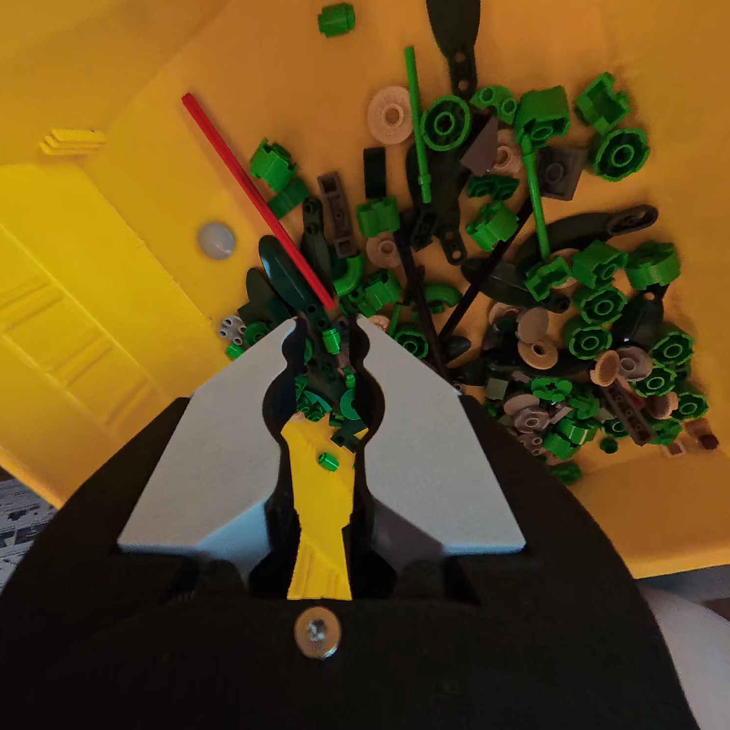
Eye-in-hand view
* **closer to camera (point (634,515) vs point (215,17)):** Point (215,17).
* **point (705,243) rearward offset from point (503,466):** 5.9 cm.
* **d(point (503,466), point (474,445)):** 0.7 cm.
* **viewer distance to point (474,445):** 8.4 cm.
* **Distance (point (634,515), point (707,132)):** 16.5 cm.
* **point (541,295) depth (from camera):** 16.2 cm.
